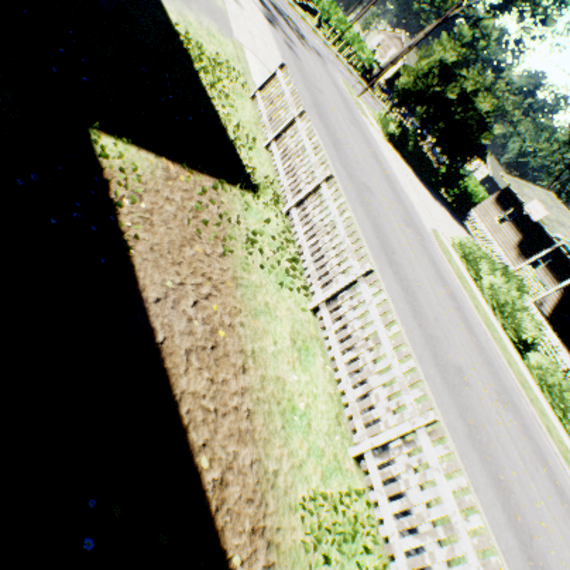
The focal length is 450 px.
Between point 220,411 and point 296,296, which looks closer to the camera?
point 220,411

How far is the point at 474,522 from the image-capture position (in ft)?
16.7

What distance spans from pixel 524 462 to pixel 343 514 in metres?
8.99

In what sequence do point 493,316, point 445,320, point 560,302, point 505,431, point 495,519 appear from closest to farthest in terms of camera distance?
point 495,519 → point 505,431 → point 445,320 → point 493,316 → point 560,302

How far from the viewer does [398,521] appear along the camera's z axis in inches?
221

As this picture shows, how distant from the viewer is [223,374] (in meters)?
5.20

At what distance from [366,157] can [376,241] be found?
8.94 meters

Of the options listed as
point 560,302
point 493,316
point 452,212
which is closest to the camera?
point 493,316

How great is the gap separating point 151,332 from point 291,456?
219 centimetres

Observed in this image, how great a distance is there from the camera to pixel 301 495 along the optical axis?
16.7ft

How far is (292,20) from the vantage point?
1260 inches

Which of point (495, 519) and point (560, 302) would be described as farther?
point (560, 302)

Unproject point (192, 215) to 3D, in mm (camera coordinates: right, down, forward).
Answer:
(-1400, -1053, 6636)

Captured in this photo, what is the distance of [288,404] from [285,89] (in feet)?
28.0

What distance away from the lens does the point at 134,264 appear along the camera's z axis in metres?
4.98

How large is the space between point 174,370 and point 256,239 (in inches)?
139

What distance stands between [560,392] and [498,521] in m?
12.7

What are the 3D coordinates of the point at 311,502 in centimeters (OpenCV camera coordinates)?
(27, 242, 515)

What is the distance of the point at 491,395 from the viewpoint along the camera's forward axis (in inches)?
539

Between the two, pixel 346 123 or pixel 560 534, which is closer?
pixel 560 534

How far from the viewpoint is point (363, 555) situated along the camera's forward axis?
5.34m

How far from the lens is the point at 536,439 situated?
14.8 m

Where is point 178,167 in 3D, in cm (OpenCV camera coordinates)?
(-174, -191, 713)
